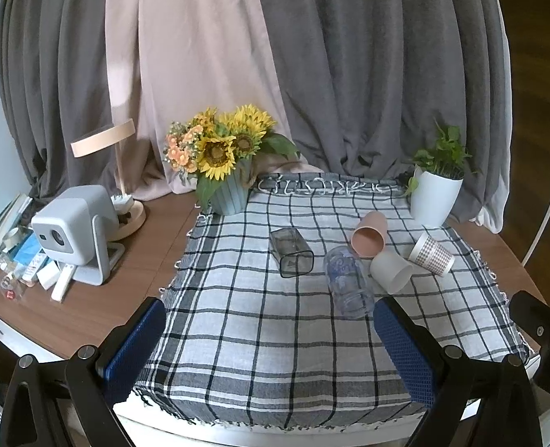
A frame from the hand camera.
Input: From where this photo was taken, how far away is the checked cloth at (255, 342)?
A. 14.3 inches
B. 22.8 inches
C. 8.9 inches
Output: A
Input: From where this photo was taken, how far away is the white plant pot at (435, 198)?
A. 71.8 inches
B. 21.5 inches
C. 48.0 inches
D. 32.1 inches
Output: B
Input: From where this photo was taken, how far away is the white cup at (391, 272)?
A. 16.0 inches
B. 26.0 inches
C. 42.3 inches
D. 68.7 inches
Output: A
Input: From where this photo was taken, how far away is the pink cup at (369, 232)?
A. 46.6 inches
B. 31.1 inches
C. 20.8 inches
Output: C
